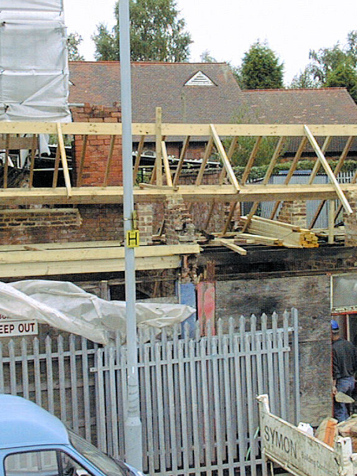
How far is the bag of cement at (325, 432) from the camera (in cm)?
755.5
